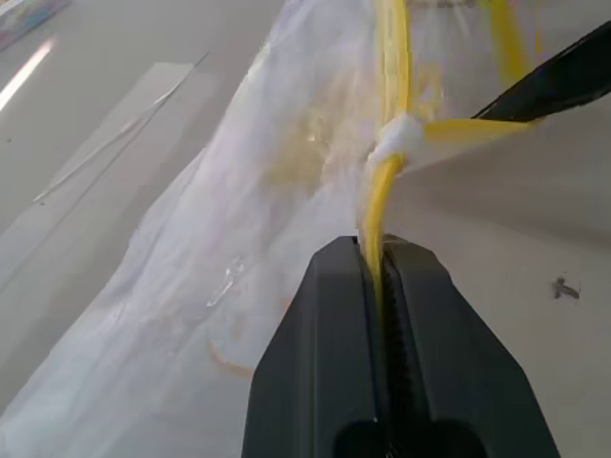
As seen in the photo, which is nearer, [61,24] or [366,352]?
[366,352]

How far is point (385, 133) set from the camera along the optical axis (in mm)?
105

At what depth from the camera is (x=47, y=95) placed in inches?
13.05

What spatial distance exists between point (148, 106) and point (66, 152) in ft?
0.159

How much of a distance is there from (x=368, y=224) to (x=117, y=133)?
229 millimetres

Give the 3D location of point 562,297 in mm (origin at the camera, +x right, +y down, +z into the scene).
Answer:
(76, 20, 159)

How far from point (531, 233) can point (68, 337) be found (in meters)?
0.168

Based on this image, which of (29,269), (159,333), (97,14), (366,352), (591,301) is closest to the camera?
(366,352)

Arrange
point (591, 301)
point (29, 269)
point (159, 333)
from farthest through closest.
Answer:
point (29, 269) > point (159, 333) > point (591, 301)

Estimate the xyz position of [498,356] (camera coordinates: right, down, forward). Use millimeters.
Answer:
(23, 15, 66)

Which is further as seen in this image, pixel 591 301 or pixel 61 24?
pixel 61 24

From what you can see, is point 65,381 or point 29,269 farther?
point 29,269

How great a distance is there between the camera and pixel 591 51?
0.151m

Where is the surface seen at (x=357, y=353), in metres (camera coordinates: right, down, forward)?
(0.006, 0.015, 0.066)

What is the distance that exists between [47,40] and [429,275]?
0.394 meters

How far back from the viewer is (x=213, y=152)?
0.803ft

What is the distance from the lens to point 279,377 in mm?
66

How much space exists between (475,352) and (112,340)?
0.160 m

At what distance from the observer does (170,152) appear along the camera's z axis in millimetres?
260

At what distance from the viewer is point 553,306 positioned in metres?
0.158

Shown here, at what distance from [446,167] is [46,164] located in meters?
0.205

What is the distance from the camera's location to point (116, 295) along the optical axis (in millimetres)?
209

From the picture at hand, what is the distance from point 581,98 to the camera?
0.154 m
